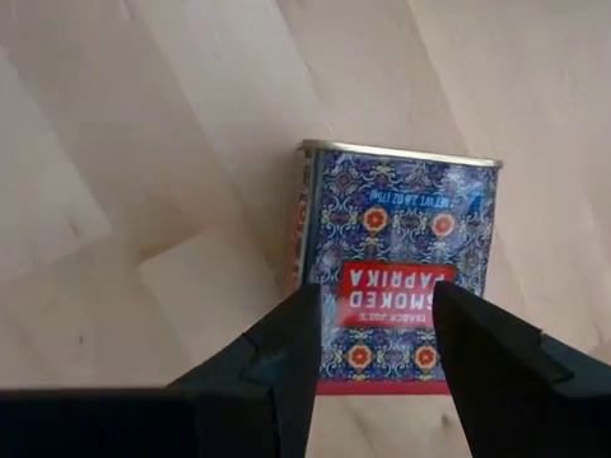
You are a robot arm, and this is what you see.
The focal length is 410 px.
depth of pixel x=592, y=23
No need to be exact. ~168 mm
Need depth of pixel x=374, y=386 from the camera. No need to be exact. ~129 mm
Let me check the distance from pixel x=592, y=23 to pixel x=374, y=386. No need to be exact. ~178 mm
